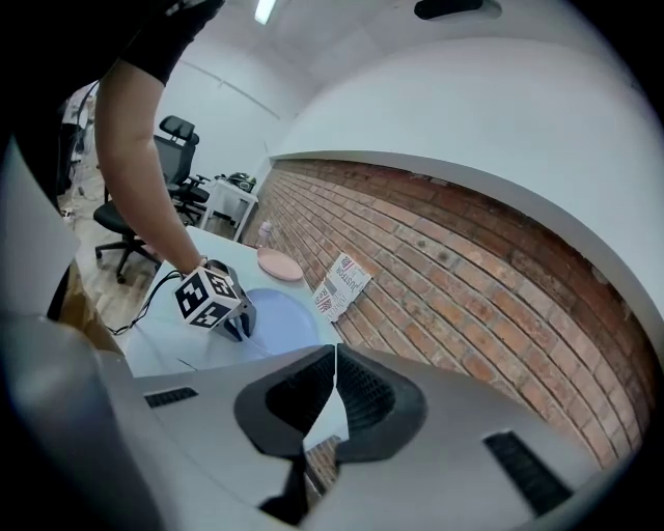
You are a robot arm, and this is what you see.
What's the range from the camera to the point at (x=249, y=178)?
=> 214.2 cm
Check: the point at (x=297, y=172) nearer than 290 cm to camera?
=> yes
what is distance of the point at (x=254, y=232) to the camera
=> 190.5 cm
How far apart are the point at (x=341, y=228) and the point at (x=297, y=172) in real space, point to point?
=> 115.5 cm
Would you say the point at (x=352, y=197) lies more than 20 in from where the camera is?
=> yes
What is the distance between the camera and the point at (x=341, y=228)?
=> 79.3 cm
